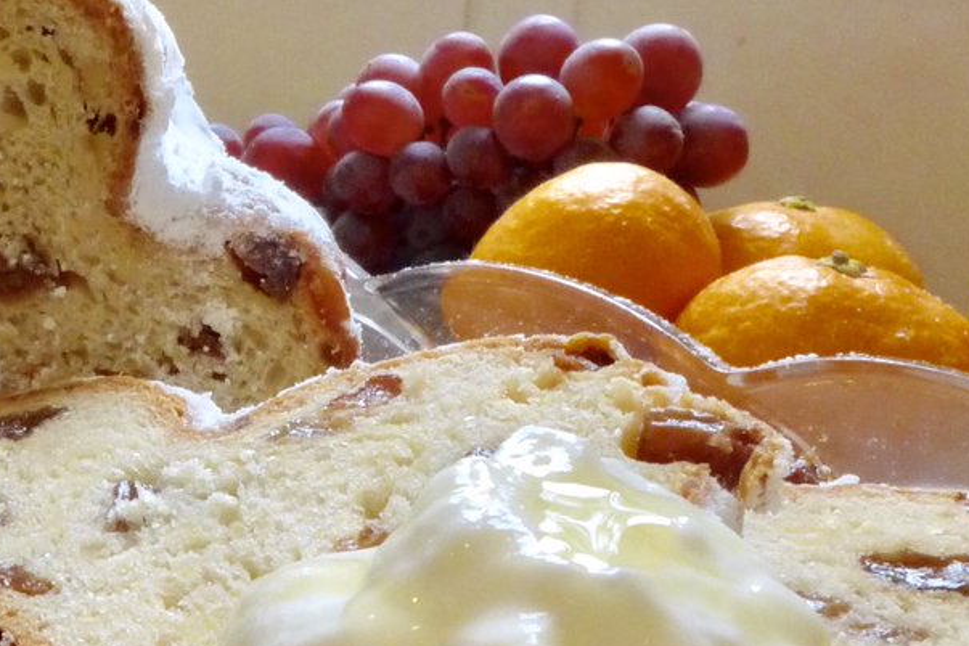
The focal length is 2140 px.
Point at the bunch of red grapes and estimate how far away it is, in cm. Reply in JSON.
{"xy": [492, 134], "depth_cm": 42.6}
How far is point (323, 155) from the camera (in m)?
0.452
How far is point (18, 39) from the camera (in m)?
0.301
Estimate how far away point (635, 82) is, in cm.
42.7
